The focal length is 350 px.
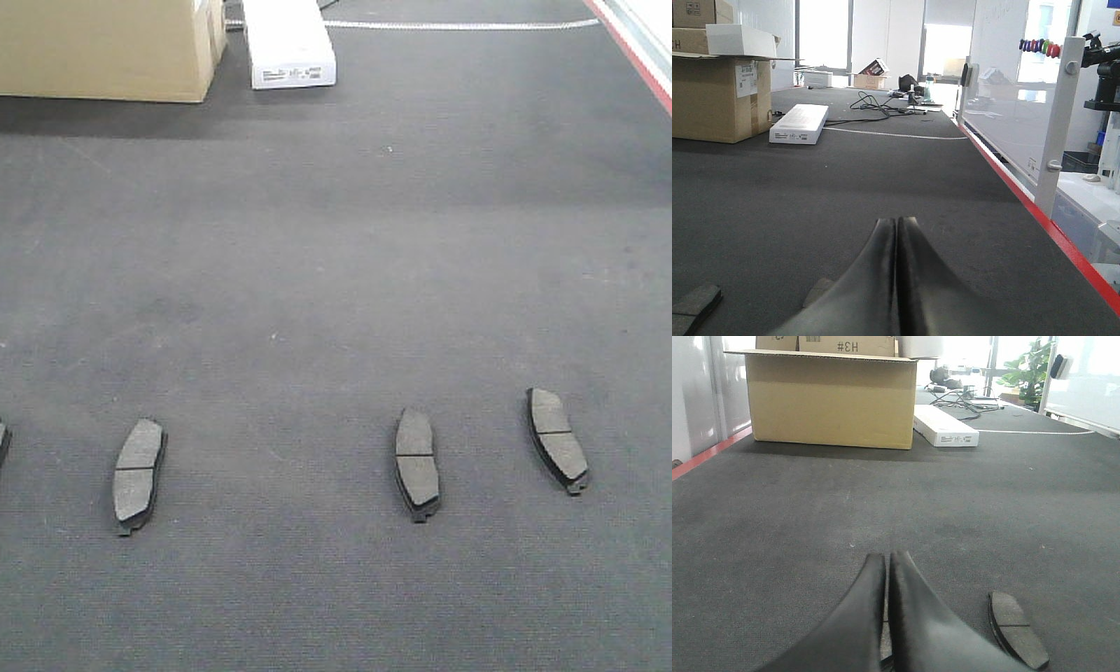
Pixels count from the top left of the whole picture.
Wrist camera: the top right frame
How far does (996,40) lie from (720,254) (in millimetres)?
1156

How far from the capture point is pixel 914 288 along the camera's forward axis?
0.250 feet

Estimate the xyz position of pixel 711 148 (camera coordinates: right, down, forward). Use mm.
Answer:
(-507, -24, 961)

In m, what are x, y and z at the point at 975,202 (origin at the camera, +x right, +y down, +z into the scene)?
(0.167, 0.094, 0.719)

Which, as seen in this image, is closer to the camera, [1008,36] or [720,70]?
[720,70]

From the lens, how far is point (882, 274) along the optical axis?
0.082 meters

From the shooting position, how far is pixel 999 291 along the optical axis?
434 mm

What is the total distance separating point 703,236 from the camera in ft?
1.658

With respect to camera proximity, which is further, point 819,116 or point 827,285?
point 819,116

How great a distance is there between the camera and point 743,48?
896 millimetres

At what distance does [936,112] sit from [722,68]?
4.481 ft

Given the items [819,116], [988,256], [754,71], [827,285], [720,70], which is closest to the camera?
[827,285]

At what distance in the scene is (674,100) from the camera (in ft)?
3.244

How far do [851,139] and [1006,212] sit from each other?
65.6 centimetres

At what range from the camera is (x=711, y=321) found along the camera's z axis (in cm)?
35.0

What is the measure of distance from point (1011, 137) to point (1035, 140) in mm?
184

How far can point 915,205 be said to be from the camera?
0.680m

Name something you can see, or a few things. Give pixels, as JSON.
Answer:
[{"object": "clear guard panel", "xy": [1008, 105]}]
